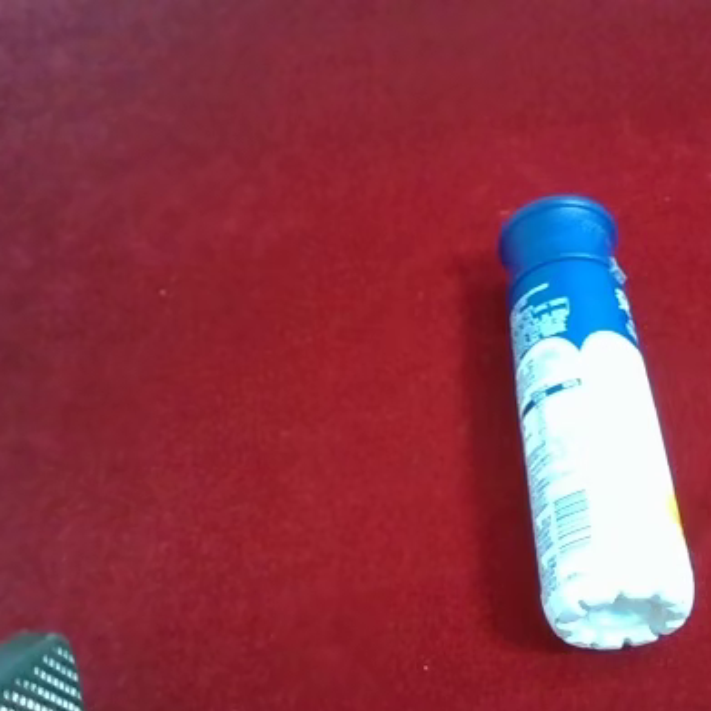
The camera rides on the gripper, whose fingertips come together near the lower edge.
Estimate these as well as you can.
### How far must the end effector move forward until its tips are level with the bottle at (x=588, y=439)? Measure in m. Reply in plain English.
I'd say 0.243 m.

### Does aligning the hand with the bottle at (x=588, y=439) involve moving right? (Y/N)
Y

